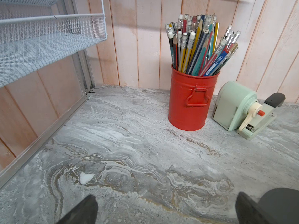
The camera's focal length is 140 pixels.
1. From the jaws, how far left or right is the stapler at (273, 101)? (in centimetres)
Best guess: 24.0 centimetres to the right.
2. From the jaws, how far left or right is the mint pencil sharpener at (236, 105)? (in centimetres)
Best guess: 13.5 centimetres to the right.
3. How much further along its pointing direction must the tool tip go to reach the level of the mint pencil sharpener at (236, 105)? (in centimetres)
19.1 centimetres in the pointing direction.
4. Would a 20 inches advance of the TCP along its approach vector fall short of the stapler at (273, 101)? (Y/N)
N.
